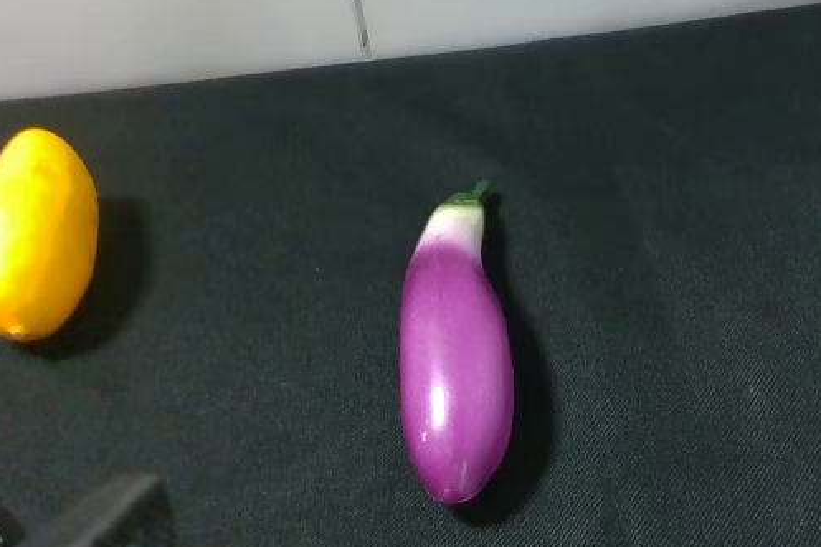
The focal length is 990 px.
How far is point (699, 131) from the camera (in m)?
0.56
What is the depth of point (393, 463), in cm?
43.4
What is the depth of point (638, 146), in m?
0.56
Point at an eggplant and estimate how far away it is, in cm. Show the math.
Pixel: (455, 359)
Endpoints: (400, 342), (509, 342)
Size in pixels = 509 − 400 = 109 px
Physical size ≈ 4.8 cm
Distance from the camera = focal length × physical size ÷ size in pixels = 990 × 4.8 ÷ 109 = 43.6 cm
